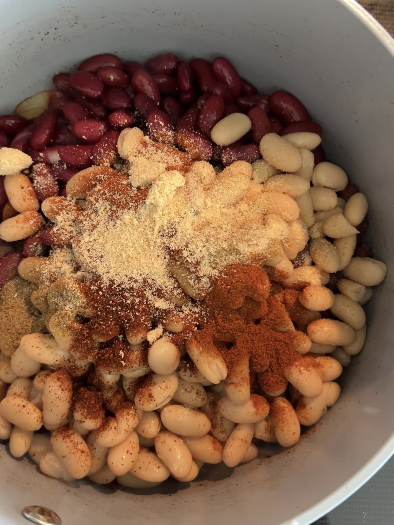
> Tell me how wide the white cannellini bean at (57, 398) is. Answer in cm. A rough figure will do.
1 cm wide.
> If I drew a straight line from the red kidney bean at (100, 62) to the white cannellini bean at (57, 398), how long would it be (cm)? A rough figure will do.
12 cm
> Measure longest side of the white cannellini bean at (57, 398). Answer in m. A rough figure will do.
Estimated 0.02 m.
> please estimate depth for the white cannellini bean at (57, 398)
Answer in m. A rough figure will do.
That's 0.18 m.
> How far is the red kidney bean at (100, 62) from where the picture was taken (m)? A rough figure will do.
Roughly 0.21 m.
